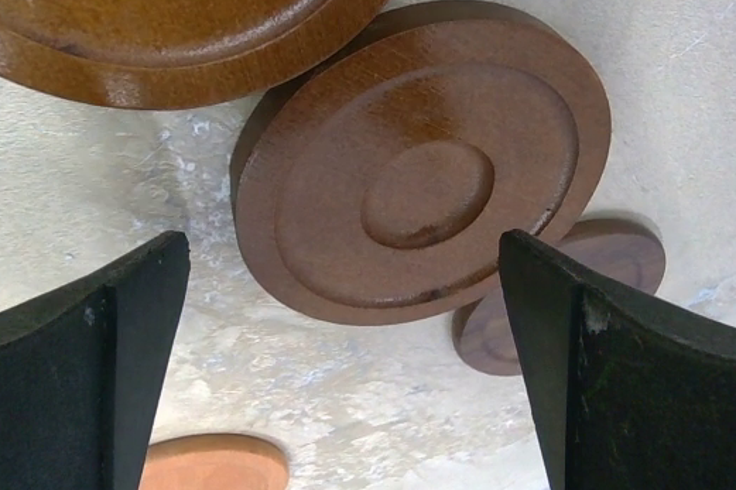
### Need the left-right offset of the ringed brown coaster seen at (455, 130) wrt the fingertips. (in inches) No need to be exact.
Right by 1 in.

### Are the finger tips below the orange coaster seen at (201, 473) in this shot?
No.

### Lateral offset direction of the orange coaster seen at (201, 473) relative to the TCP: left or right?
Left.

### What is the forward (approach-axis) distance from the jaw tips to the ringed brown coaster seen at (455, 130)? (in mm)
Around 20 mm.

